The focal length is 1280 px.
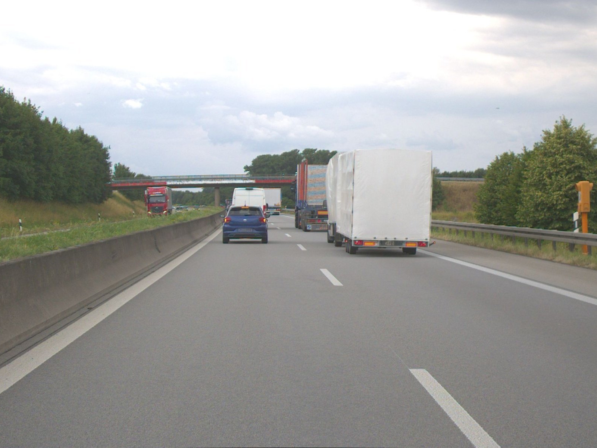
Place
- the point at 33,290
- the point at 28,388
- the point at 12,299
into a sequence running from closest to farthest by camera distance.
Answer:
1. the point at 28,388
2. the point at 12,299
3. the point at 33,290

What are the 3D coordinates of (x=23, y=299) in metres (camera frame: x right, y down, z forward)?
(-3.05, 0.83, 14.13)

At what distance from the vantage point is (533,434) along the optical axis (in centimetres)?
865

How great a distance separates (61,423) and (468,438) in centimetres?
281

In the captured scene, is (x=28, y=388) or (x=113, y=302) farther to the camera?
(x=113, y=302)

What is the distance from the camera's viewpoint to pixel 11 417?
9081 millimetres

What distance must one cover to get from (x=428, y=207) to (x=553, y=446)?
2686 centimetres

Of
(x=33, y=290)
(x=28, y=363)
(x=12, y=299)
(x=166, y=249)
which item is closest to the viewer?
(x=28, y=363)

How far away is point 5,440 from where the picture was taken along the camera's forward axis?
818 cm

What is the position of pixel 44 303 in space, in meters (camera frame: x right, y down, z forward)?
(-3.04, 0.94, 15.31)

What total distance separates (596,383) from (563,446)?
2959 mm

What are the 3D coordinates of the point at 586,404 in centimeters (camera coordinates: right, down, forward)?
(220, 137, 980)

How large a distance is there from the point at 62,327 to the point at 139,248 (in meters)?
11.0

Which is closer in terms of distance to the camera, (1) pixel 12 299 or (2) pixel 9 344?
(2) pixel 9 344

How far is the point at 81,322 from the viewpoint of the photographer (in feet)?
52.9

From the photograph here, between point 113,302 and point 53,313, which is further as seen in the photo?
point 113,302

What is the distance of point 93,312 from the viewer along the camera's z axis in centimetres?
1748

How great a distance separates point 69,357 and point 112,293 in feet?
25.6

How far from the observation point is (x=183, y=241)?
3876 centimetres

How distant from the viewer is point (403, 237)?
34.9 meters

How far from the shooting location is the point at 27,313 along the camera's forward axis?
14.2 meters

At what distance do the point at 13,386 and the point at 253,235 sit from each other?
36.0 meters

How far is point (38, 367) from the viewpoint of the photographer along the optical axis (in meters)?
11.7
